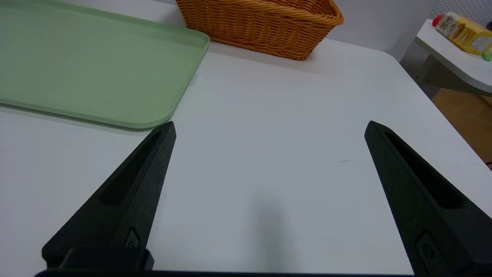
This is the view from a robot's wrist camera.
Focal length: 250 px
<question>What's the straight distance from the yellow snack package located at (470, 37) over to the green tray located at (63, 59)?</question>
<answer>About 94.1 cm.</answer>
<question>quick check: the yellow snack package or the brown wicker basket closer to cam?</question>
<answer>The brown wicker basket.</answer>
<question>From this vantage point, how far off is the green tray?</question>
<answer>About 32.0 cm.</answer>
